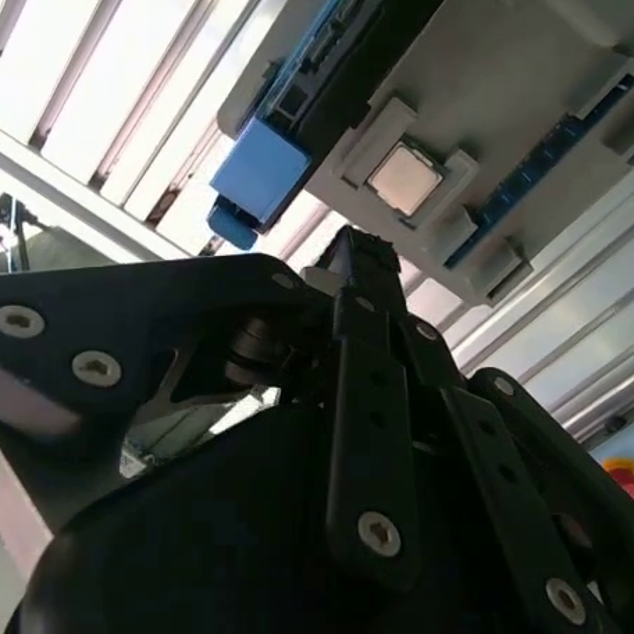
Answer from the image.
Operator: Can you estimate how wide the square silver chip actually is? Reply in plain English.
Robot: About 1.3 in, judging by the image.
Operator: i need the depth for the holder
Reply in plain English.
Robot: It's 11.5 in away.
Operator: Could you estimate how far the disk is from the camera? Reply in plain English.
Robot: Maybe 6.6 in.
